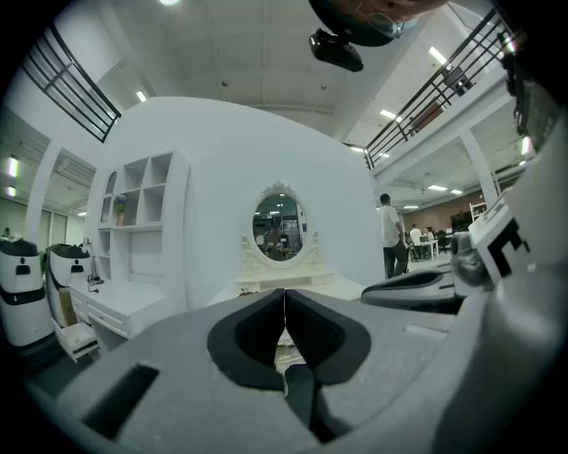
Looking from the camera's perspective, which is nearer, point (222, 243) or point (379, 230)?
point (222, 243)

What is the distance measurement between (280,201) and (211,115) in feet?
4.763

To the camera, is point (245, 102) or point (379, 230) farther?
point (245, 102)

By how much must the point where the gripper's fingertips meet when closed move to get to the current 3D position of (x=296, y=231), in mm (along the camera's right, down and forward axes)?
(99, 12, 1051)

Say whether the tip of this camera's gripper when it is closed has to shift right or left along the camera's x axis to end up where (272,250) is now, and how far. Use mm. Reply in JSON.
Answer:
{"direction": "left", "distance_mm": 106}

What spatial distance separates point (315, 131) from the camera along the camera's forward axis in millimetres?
1377

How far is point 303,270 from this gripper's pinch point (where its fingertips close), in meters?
1.026

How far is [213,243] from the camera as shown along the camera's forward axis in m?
1.061

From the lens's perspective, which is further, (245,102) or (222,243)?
(245,102)

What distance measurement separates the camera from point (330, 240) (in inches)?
45.68

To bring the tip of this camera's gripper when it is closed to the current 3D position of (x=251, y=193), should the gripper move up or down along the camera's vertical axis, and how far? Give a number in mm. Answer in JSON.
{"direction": "up", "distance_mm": 328}

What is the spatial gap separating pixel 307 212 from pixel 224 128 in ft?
4.353

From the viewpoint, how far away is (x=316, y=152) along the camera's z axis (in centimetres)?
131.9

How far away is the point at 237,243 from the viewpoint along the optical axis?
1.086 meters

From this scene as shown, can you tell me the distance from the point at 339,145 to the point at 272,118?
85.3cm

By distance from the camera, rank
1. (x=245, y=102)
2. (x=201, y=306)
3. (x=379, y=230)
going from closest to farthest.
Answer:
(x=201, y=306), (x=379, y=230), (x=245, y=102)

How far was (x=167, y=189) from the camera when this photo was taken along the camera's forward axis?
84.5 centimetres

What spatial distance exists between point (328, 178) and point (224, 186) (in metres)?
1.014

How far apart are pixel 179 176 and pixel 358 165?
6.055 ft

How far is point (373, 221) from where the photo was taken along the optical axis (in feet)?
4.146

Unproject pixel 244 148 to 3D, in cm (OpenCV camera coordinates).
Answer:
(-40.9, -77.6, 123.5)

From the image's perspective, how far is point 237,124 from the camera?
128.4 centimetres

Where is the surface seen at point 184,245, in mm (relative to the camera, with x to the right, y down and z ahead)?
(-890, 185, 1024)

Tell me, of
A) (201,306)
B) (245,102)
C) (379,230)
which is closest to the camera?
(201,306)

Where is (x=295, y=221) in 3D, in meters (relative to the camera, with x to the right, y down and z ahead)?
(0.100, -0.028, 1.176)

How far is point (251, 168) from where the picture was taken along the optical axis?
1204 millimetres

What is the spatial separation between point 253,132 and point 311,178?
0.820 m
